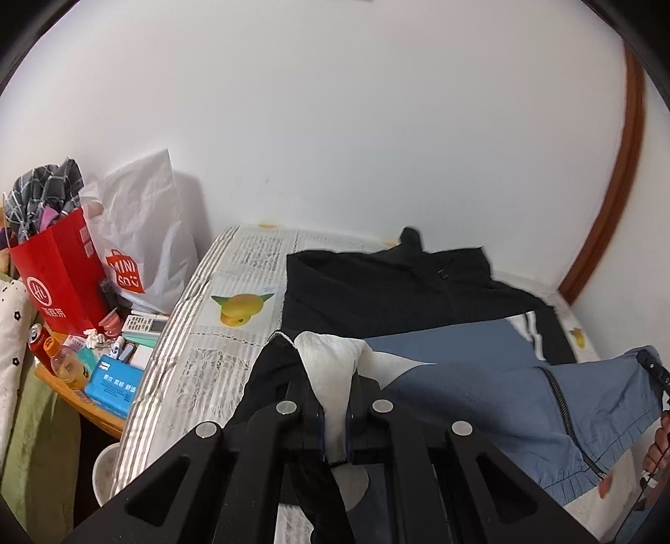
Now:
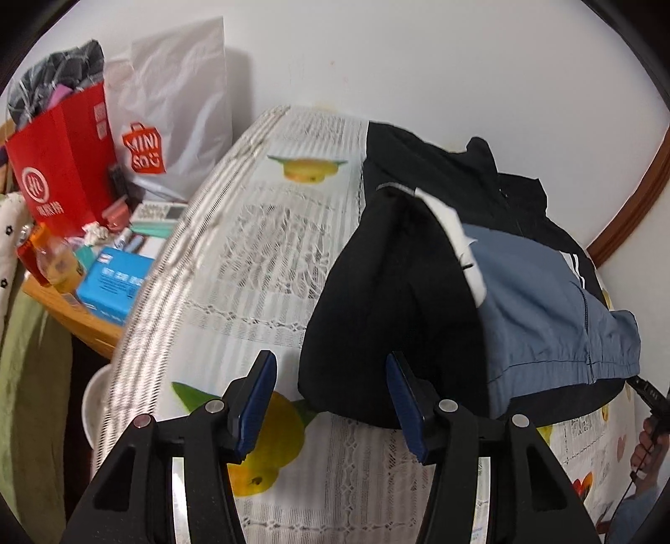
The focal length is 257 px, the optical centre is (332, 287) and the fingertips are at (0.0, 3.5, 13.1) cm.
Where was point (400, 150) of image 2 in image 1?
[313, 276]
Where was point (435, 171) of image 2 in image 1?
[351, 286]
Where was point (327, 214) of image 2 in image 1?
[252, 350]
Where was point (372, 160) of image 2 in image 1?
[289, 292]
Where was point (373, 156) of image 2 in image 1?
[289, 288]
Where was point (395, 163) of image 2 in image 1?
[308, 290]
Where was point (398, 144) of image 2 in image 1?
[310, 272]
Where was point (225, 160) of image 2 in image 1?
[181, 300]
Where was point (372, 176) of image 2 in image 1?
[288, 308]
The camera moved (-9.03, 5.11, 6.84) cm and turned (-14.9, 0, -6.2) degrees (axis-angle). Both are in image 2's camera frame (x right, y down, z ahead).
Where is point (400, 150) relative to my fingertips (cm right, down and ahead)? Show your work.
In image 1: (313, 276)
Lens distortion: too large to triangulate
Depth by eye ~ 25.9 cm
Right of the camera ~ 7.9 cm
Down from the camera ~ -15.8 cm
From the fingertips = (right, down, depth) - fingertips = (7.9, -15.8, 25.9) - (0.0, 3.5, 13.1) = (7.9, -19.3, 12.8) cm
Between the fingers? no
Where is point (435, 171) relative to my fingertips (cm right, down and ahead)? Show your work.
In image 1: (351, 286)
Lens distortion: too large to triangulate
Depth by eye ~ 26.1 cm
Right of the camera ~ 12.0 cm
Down from the camera ~ -13.5 cm
From the fingertips = (right, down, depth) - fingertips = (12.0, -13.5, 26.1) - (0.0, 3.5, 13.1) = (12.0, -17.0, 13.0) cm
Between the fingers? no
